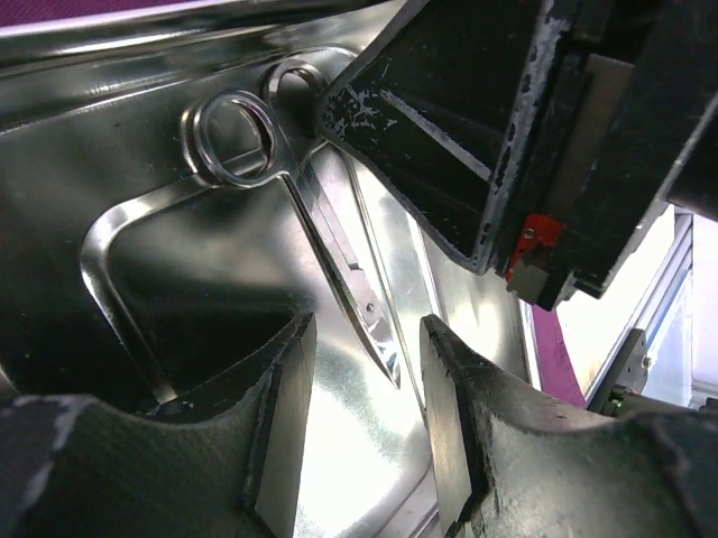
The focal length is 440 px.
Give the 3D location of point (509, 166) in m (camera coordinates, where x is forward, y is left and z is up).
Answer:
(0.082, -0.027, 0.019)

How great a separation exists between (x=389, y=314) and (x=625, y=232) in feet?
0.409

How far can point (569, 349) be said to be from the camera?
32.9 cm

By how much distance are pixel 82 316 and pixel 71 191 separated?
0.101ft

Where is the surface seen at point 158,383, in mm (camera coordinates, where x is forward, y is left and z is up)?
(123, 58, -32)

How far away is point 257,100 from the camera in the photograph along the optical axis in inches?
5.15

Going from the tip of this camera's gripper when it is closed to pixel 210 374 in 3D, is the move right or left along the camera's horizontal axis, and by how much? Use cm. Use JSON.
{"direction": "left", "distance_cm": 4.9}

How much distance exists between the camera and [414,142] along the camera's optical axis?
11.4cm

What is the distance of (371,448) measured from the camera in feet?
0.619

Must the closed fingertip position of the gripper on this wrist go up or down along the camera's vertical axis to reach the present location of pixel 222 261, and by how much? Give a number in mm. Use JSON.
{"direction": "up", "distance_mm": 22}

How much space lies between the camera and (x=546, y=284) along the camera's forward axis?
82 mm

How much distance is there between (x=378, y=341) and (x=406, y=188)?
0.269 ft

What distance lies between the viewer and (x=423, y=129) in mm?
109

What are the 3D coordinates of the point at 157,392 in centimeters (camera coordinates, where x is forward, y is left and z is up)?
(12.4, 5.9, -3.5)

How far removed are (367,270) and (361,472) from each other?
3.43 inches

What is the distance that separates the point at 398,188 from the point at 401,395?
0.111m

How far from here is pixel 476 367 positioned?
3.77 inches

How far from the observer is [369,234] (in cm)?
17.2

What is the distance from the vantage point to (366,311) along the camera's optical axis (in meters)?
0.176

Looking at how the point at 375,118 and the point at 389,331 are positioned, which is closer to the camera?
the point at 375,118

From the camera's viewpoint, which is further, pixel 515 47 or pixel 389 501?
pixel 389 501

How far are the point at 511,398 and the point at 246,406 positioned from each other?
0.046 m

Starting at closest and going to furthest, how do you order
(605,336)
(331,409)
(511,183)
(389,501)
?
(511,183), (331,409), (389,501), (605,336)

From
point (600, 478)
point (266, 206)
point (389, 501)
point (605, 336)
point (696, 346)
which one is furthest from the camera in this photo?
point (696, 346)

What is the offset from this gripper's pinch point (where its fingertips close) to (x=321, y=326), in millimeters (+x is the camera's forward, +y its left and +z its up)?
(14, 17, -2)

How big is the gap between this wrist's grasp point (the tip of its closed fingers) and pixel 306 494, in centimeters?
7.4

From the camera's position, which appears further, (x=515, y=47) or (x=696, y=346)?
(x=696, y=346)
